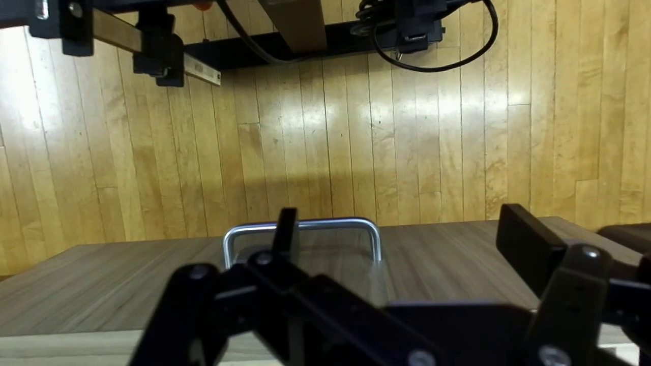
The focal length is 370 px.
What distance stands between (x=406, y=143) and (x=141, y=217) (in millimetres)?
744

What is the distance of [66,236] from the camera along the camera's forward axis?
103.1cm

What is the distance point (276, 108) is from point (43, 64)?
24.14 inches

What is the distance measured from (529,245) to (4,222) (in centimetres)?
132.5

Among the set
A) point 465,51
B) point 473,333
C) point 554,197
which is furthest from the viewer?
point 554,197

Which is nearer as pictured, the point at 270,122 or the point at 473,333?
the point at 473,333

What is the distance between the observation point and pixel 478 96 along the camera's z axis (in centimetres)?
94.8

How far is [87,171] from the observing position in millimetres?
1002

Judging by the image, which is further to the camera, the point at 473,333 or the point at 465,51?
the point at 465,51

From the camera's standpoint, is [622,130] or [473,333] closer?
[473,333]

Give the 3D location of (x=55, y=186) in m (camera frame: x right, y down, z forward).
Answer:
(-0.743, 0.021, 1.011)

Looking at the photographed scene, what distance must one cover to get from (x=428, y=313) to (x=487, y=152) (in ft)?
3.170

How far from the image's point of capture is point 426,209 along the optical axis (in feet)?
3.263

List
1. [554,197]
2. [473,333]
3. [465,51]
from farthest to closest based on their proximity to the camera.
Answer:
[554,197] > [465,51] > [473,333]

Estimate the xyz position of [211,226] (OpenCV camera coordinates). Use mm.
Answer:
(-320, 131, 1016)

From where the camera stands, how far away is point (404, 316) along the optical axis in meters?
0.090

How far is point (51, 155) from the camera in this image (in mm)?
998

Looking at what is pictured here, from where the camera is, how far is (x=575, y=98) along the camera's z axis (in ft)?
3.089

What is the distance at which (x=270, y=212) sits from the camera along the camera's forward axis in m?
1.006

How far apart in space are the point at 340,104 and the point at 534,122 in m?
0.500

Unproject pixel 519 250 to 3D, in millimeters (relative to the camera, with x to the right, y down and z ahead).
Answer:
(73, 28, 143)

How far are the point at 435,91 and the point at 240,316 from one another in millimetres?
930

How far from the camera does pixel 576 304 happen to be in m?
0.082
